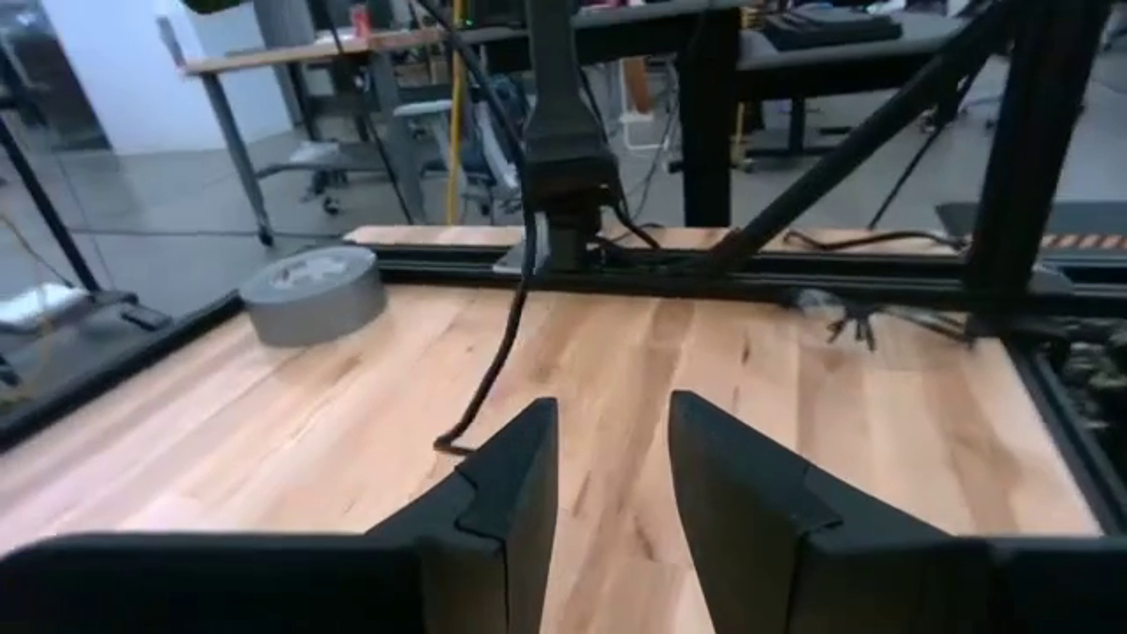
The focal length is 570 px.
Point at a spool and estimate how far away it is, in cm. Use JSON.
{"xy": [314, 296], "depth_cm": 53.3}
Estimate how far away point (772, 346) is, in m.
0.45
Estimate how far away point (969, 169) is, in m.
2.84
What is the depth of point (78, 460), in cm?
42.7
